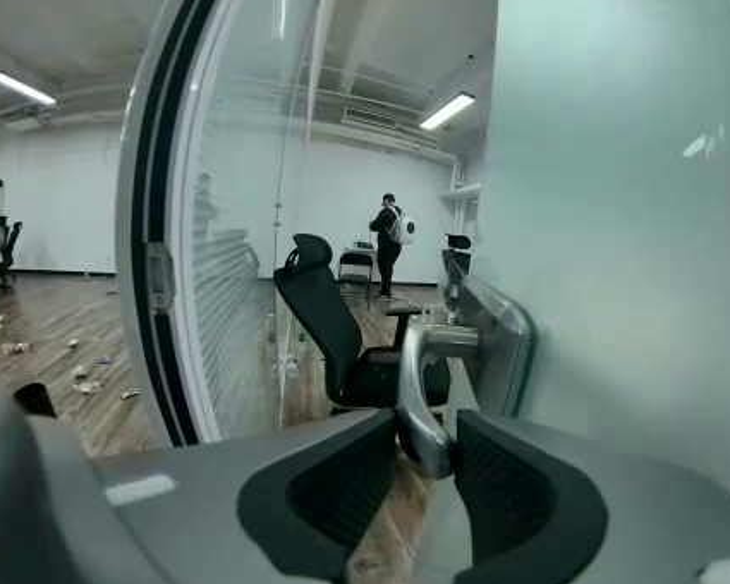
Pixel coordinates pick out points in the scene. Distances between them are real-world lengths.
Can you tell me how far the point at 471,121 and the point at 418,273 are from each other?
284.9 centimetres

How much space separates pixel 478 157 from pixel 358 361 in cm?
434.0

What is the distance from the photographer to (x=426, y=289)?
455.2 centimetres

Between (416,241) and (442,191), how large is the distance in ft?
3.544

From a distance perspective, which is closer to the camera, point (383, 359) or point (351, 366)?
point (383, 359)

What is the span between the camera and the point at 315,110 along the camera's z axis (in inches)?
145.80

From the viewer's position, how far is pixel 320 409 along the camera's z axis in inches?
62.24

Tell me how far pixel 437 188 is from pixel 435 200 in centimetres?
23.2

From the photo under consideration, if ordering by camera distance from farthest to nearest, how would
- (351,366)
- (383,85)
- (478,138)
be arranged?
(478,138) → (383,85) → (351,366)

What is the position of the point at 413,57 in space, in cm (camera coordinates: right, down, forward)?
(43.8, -286.9, 248.7)

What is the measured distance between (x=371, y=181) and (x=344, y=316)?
11.692 ft

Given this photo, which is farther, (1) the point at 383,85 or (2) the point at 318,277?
(1) the point at 383,85

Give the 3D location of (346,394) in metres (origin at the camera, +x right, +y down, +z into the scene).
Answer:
(-0.093, 0.450, 1.132)

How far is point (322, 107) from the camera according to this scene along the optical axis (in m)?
3.711

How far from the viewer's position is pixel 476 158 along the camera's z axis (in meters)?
4.036

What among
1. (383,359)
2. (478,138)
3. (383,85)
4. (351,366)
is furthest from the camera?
(478,138)

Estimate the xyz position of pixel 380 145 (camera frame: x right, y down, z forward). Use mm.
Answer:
(185, -2527, 4143)

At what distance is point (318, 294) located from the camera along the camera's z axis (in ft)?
4.017

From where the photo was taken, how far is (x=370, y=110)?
3.707 m

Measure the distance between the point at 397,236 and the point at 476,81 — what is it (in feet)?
7.525

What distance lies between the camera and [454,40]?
2.040m

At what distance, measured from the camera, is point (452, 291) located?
2613 mm
